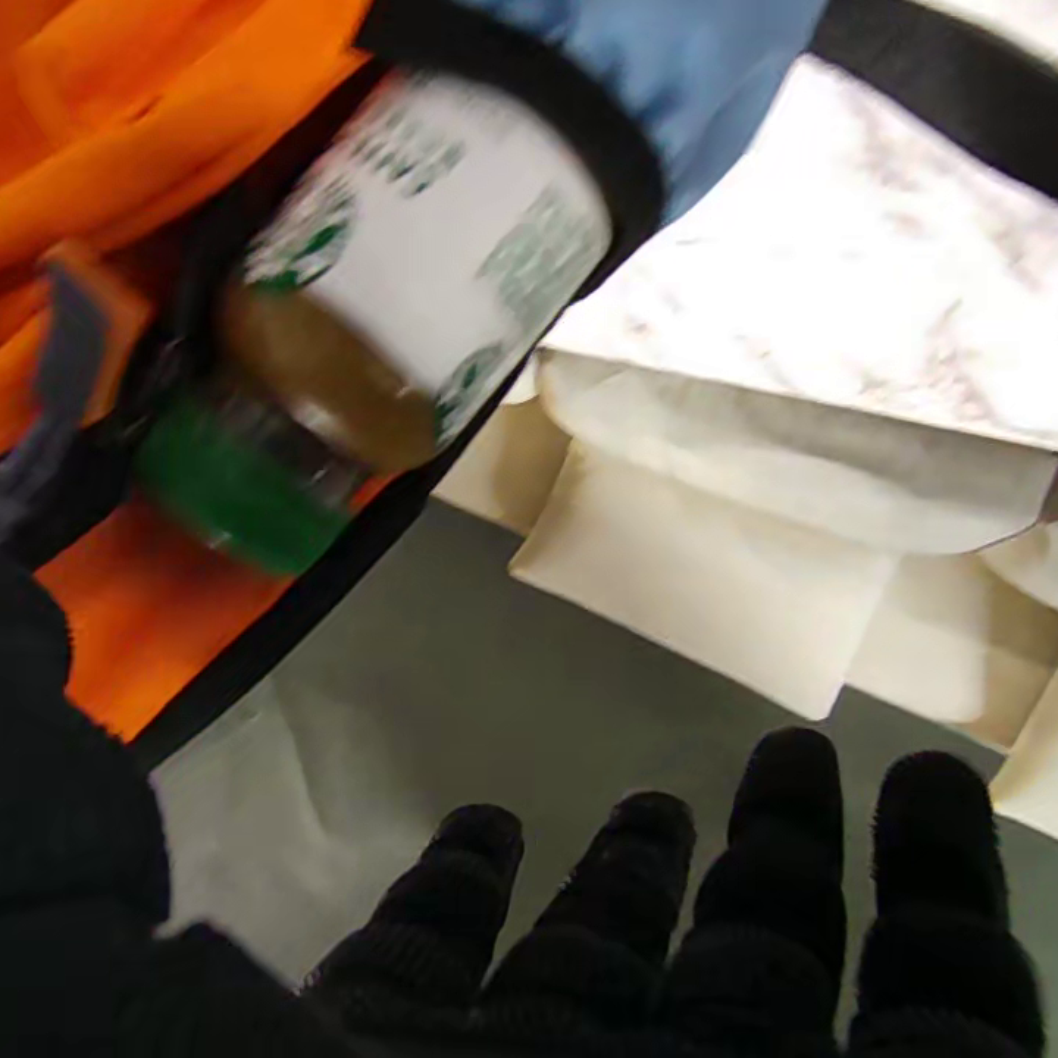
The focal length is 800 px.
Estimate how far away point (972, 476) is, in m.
0.612
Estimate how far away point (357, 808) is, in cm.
70.8
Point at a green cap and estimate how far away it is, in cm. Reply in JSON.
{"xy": [224, 490], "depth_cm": 14.2}
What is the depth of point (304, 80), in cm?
13.5
